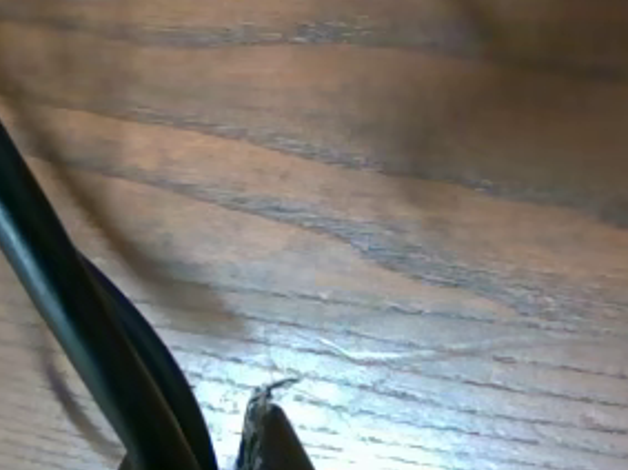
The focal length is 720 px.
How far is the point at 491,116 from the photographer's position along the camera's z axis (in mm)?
146

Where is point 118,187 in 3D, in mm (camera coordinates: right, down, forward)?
(-47, -11, 167)

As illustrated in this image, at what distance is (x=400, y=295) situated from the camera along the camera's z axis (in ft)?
0.509

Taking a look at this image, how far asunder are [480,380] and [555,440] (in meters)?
0.018

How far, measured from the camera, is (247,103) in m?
0.157

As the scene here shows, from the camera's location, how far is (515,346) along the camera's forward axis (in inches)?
5.95

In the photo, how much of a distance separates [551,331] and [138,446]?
0.101 metres

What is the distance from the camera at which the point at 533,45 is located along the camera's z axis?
142mm

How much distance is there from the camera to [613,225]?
0.144 metres

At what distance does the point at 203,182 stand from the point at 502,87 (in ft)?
0.215

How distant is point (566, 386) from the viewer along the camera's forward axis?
0.150 meters

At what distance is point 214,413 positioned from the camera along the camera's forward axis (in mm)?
170

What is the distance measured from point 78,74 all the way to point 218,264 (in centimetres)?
5.7

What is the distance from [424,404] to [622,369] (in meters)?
0.038

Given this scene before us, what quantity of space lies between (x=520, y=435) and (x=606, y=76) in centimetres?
7.2

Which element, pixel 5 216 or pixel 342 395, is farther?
pixel 342 395

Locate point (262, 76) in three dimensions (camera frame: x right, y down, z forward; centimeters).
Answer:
(-1.1, -3.4, 15.5)

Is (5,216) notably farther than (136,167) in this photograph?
No

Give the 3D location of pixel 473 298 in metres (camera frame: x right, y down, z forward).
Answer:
(0.031, 0.013, 0.152)

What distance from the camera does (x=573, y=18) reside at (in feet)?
0.459
